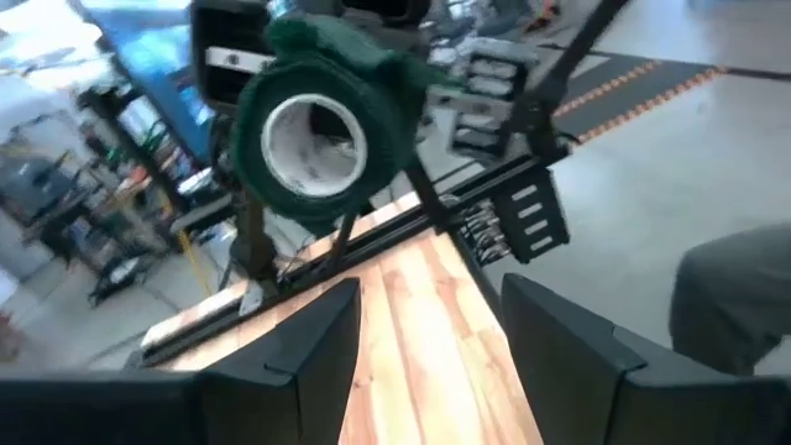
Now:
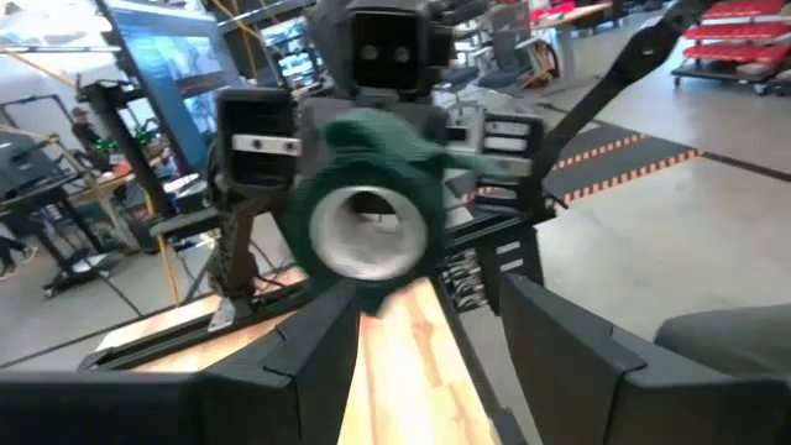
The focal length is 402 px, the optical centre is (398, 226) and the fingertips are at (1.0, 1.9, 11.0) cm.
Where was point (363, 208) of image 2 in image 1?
[323, 128]
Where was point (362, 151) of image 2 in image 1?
[308, 53]
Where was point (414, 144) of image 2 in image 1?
[365, 49]
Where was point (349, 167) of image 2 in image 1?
[295, 72]
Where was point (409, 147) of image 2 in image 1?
[359, 52]
